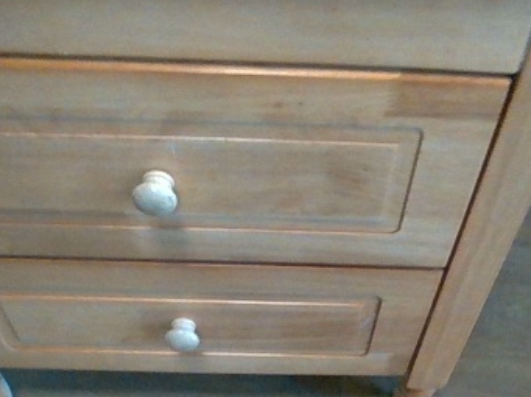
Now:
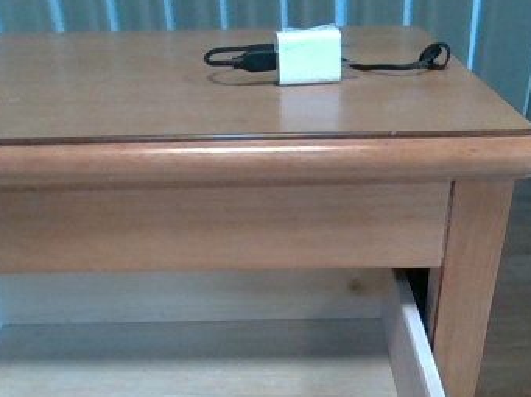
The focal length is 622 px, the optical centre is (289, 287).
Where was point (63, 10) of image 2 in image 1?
out of view
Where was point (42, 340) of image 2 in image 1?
hidden
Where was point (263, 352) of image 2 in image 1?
hidden
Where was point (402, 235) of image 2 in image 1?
[476, 26]
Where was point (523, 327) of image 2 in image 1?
out of view
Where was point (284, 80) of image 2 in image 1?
out of view
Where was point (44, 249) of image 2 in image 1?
out of view
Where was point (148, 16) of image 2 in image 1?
out of view
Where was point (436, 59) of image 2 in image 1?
out of view
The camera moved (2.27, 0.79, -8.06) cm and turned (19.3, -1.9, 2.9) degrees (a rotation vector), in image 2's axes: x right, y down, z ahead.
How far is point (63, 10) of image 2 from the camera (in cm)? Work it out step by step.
Match in image 1: out of view, so can't triangulate
Depth by eye ≈ 143.5 cm
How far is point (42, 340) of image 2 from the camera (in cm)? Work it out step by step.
Match in image 1: hidden, so can't triangulate
Depth by eye ≈ 54.1 cm
